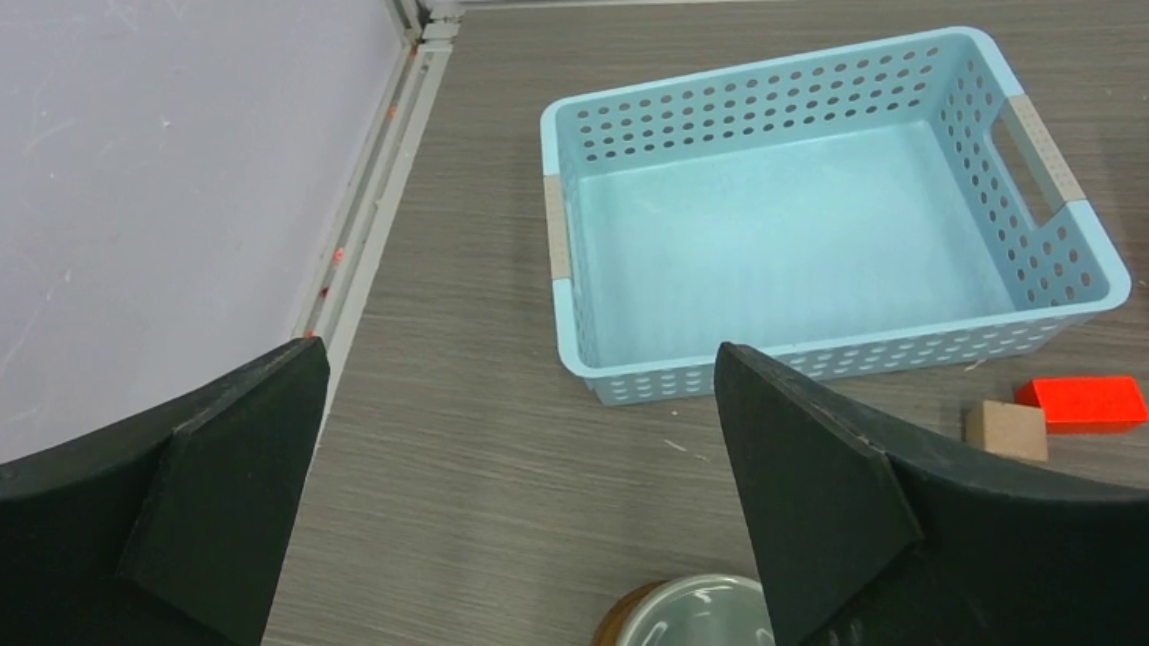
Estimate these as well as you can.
Can you estimate how wide the small orange block at column 1090, row 404 actually is (cm)? Return JSON.
=> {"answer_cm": 3.0}
Can you tell me whether the small orange block at column 1090, row 404 or the blue basket at column 791, row 216 is closer to the camera? Return JSON.
=> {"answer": "small orange block"}
